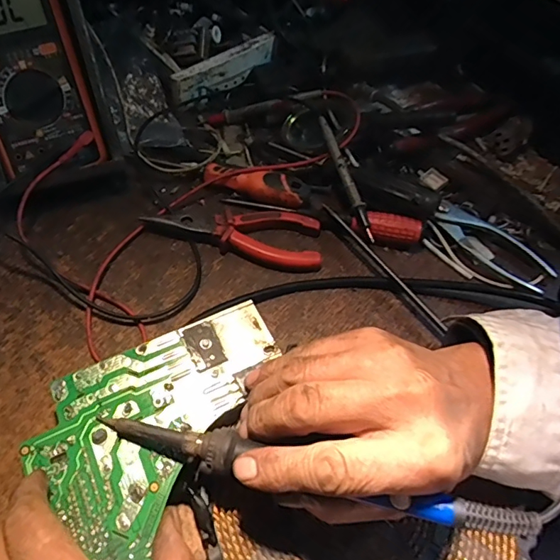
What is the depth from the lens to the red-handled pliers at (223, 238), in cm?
39.6
